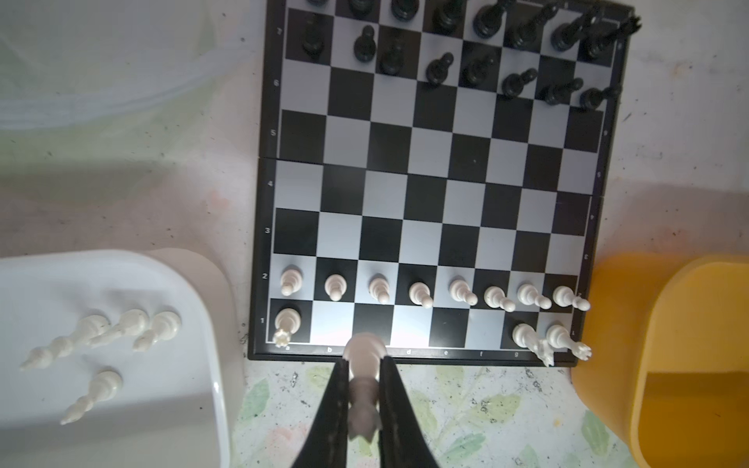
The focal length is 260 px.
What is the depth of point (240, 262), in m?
0.208
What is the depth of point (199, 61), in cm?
19.2
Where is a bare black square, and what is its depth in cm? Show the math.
Pixel: (295, 229)
Edge pixels: (274, 230), (317, 233)
Apparent span = √((317 − 274)² + (233 − 230)²) = 43 px
Real span ≈ 3.1 cm
Depth = focal length × real span / apparent span = 260 × 3.1 / 43 = 18.7 cm
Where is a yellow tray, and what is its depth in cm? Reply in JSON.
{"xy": [661, 382], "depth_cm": 26.4}
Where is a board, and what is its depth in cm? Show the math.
Pixel: (427, 184)
Edge pixels: (258, 172), (603, 189)
Apparent span = √((603 − 258)² + (189 − 172)²) = 345 px
Real span ≈ 27.9 cm
Depth = focal length × real span / apparent span = 260 × 27.9 / 345 = 21.0 cm
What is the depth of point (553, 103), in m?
0.206
